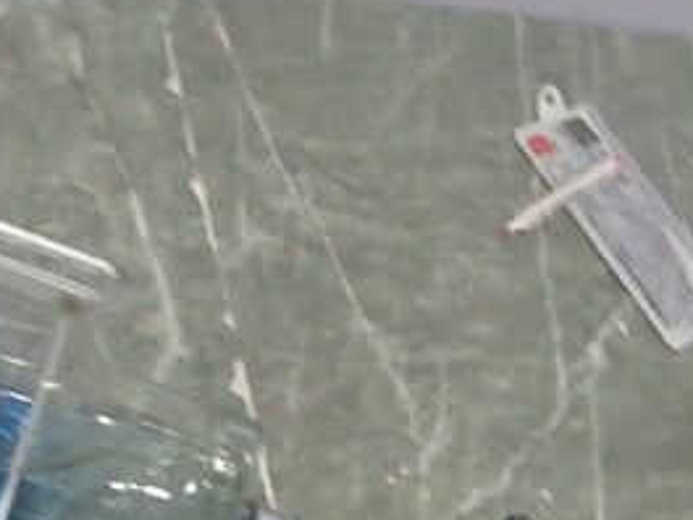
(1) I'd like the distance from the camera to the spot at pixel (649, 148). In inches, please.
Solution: about 32.5 inches
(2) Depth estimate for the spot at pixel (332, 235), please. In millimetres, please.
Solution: about 657 millimetres
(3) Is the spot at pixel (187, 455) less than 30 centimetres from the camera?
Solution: no
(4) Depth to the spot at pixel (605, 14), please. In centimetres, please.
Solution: about 88.0 centimetres
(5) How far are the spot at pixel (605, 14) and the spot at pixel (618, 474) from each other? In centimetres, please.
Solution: about 37.6 centimetres
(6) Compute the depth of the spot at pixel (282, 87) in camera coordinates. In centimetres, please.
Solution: about 70.6 centimetres
